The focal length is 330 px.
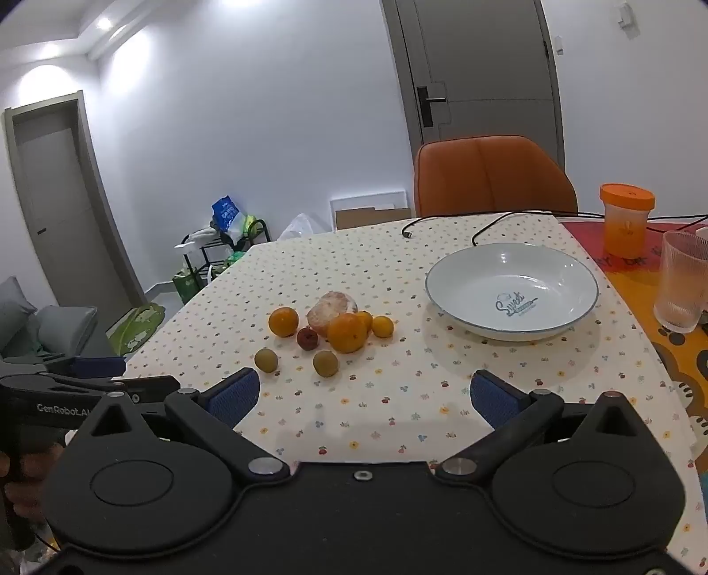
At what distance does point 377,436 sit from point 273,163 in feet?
6.368

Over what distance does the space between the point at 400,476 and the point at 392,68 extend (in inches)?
74.43

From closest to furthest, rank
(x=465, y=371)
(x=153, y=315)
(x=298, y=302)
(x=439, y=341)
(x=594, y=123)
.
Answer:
(x=465, y=371), (x=439, y=341), (x=298, y=302), (x=594, y=123), (x=153, y=315)

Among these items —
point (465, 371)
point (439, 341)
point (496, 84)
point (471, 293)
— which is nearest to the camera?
point (465, 371)

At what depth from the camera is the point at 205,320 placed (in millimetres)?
487

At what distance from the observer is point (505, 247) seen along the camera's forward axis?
17.04 inches

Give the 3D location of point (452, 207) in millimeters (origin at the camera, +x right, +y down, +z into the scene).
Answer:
(210, -208, 754)

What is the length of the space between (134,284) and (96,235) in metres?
0.556

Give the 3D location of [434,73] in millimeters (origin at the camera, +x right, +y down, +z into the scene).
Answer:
(371, -1163, 1436)

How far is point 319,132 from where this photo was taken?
1.731 meters

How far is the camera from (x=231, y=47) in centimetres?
150.1

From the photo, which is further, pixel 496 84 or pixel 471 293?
pixel 496 84

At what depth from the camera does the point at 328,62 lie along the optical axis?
4.936 ft

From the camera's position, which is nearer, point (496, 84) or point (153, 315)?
point (496, 84)

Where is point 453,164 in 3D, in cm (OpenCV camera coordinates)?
(22.3, -32.6, 76.6)

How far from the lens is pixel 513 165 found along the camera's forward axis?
778 mm

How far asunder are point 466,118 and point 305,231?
1.095 m

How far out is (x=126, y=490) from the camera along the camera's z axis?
4.0cm

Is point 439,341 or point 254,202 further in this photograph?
point 254,202

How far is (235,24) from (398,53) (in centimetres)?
104.8

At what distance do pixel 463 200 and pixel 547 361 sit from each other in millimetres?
582

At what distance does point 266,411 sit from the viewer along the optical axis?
30.1 centimetres

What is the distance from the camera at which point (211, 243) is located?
205.1 cm
